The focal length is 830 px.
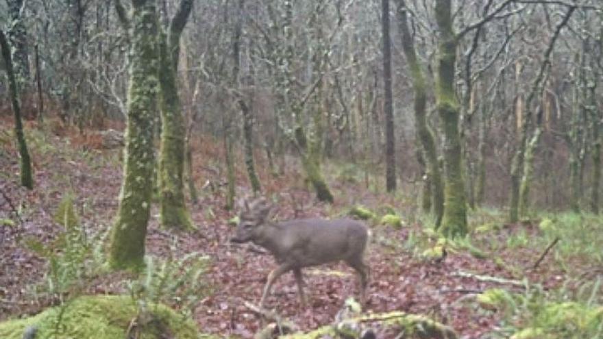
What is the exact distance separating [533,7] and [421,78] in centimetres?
1204

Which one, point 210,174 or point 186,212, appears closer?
point 186,212

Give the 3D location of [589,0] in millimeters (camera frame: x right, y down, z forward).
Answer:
(10496, -6165, 30156)

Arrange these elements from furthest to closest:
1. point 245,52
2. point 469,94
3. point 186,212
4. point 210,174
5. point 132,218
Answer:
point 245,52 > point 210,174 > point 469,94 > point 186,212 > point 132,218

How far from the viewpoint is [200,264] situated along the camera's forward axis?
29.1 ft

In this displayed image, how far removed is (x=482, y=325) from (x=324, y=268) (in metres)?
5.92

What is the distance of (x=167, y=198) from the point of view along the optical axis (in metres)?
16.4

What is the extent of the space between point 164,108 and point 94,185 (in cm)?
598

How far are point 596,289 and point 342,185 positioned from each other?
2812 cm

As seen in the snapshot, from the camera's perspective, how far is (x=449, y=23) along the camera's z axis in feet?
53.6

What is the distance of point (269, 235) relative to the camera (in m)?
10.6

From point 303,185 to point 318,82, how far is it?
3.77 m

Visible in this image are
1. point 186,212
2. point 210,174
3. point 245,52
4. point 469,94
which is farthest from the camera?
point 245,52

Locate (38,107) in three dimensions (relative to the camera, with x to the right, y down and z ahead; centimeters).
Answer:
(-880, -208, 2764)

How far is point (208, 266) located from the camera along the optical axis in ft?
40.4

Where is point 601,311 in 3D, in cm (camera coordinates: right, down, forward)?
(225, 107, 620)

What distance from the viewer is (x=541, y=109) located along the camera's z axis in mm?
27969

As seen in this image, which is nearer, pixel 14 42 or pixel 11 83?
pixel 11 83

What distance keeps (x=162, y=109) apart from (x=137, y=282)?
11063mm

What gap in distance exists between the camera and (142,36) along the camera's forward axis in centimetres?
1073

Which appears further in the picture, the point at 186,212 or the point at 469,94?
the point at 469,94

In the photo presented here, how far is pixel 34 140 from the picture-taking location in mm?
24578

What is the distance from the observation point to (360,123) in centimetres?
4916
